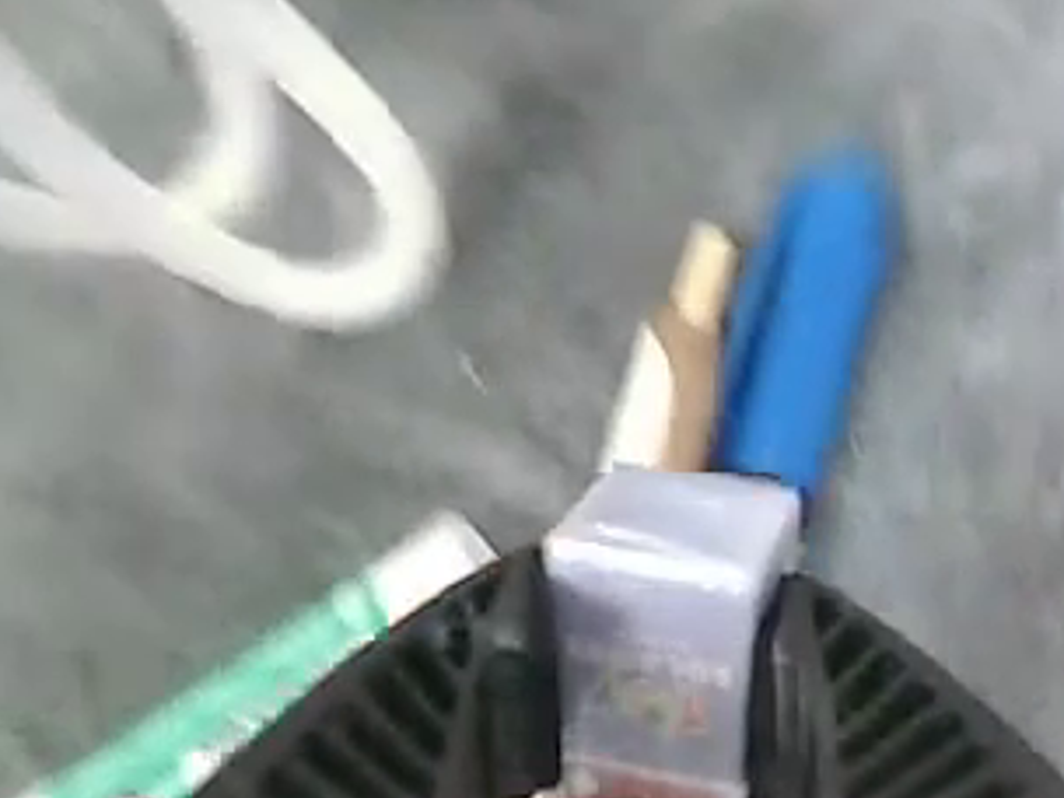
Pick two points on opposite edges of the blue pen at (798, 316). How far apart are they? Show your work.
True span ≈ 1.9 cm
Edge pixels: (737, 297), (871, 339)
Apparent span = √((871 - 737)² + (339 - 297)²) = 140 px
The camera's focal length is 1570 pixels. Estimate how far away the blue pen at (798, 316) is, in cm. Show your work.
Distance from the camera = focal length × true span / apparent span = 1570 × 1.9 / 140 = 21.3 cm
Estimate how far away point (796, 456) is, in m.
0.203
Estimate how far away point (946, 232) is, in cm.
21.0
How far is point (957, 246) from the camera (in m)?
0.210
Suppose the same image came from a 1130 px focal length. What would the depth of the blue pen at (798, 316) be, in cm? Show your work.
Distance from the camera = focal length × true span / apparent span = 1130 × 1.9 / 140 = 15.3 cm
